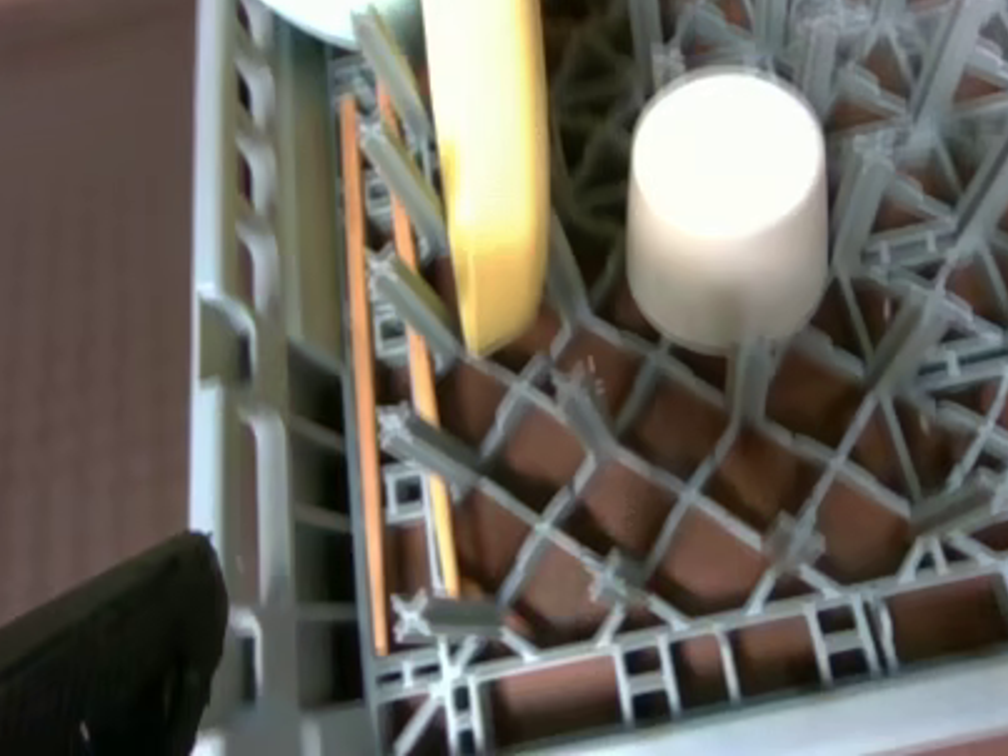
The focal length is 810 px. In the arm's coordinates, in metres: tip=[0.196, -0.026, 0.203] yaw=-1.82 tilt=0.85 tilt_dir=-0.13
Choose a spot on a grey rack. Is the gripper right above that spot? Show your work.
Grey rack: at (866, 604)
Where the gripper would land: (689, 639)
Offset right in the image ≈ 0.061 m
Offset up in the image ≈ 0.011 m
Image right, in the arm's axes = (cos(yaw), sin(yaw)) = (cos(-1.82), sin(-1.82)) = (-0.247, -0.969)
Image up, in the arm's axes = (-sin(yaw), cos(yaw)) = (0.969, -0.247)
Move = offset right × image right + offset up × image up = 0.061 × (-0.247, -0.969) + 0.011 × (0.969, -0.247) = (-0.004, -0.062) m
Goal = tip + move = (0.196, -0.026) + (-0.004, -0.062) = (0.192, -0.088) m
Length of the move = √((-0.004)² + (-0.062)²) = 0.062 m
Lined up (within 0.02 m)? 0.062 ≥ 0.02, so no
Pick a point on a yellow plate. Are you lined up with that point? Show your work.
Yellow plate: at (483, 81)
Where the gripper would land: (689, 639)
Offset right in the image ≈ -0.035 m
Offset up in the image ≈ 0.113 m
Image right, in the arm's axes = (cos(yaw), sin(yaw)) = (cos(-1.82), sin(-1.82)) = (-0.247, -0.969)
Image up, in the arm's axes = (-sin(yaw), cos(yaw)) = (0.969, -0.247)
Move = offset right × image right + offset up × image up = -0.035 × (-0.247, -0.969) + 0.113 × (0.969, -0.247) = (0.118, 0.006) m
Goal = tip + move = (0.196, -0.026) + (0.118, 0.006) = (0.314, -0.020) m
Length of the move = √(0.118² + 0.006²) = 0.118 m
Lined up (within 0.02 m)? 0.118 ≥ 0.02, so no
